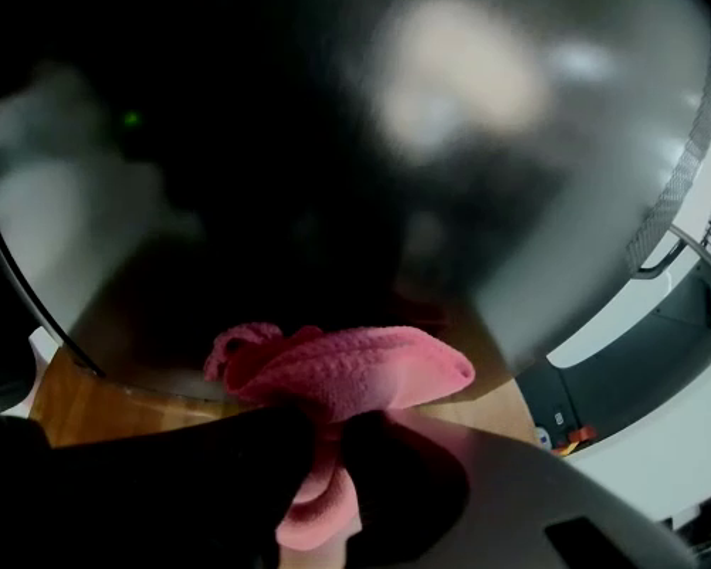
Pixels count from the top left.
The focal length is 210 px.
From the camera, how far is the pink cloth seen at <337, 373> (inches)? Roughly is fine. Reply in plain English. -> Approximately 4 inches.
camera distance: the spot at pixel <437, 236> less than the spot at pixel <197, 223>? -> no
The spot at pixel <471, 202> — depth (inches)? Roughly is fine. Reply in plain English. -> Maybe 3 inches.
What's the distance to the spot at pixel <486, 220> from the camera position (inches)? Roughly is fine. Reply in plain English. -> It's about 4 inches away.
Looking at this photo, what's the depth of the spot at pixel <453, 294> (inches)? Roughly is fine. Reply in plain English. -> It's roughly 5 inches from the lens.
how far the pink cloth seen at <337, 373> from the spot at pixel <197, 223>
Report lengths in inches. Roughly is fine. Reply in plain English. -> Looks like 3 inches.
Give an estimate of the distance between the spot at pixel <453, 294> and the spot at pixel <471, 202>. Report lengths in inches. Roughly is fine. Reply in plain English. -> Estimated: 2 inches.
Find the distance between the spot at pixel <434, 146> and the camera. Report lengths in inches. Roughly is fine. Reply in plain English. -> It's about 3 inches away.
